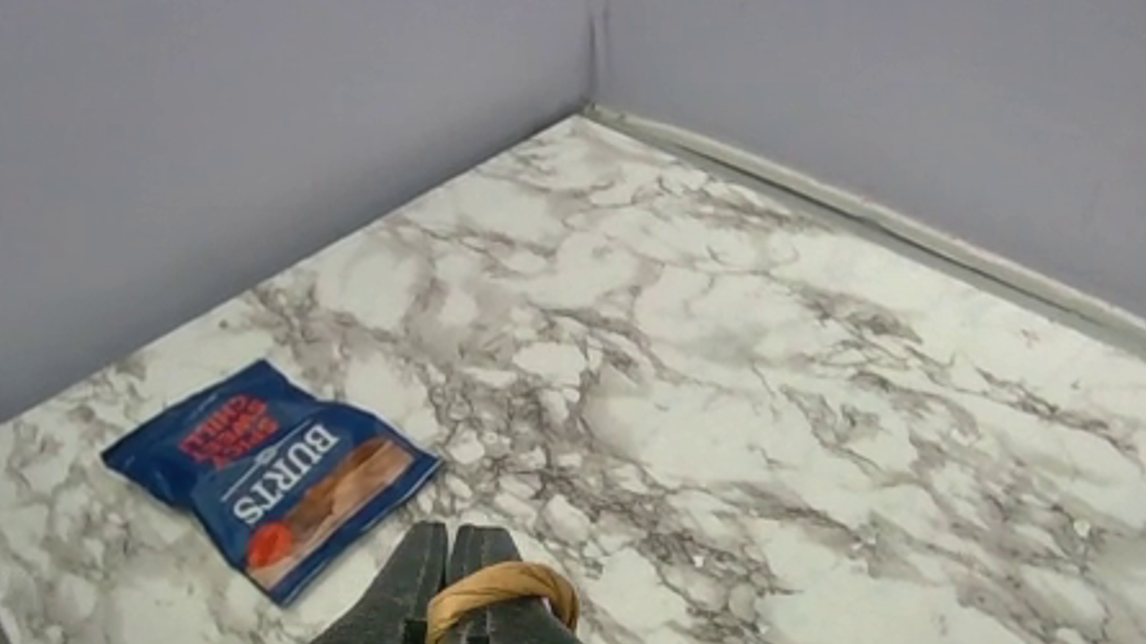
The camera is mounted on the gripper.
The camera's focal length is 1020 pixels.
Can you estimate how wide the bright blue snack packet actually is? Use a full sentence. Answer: To grasp the bright blue snack packet, the gripper must open about 11.5 cm.
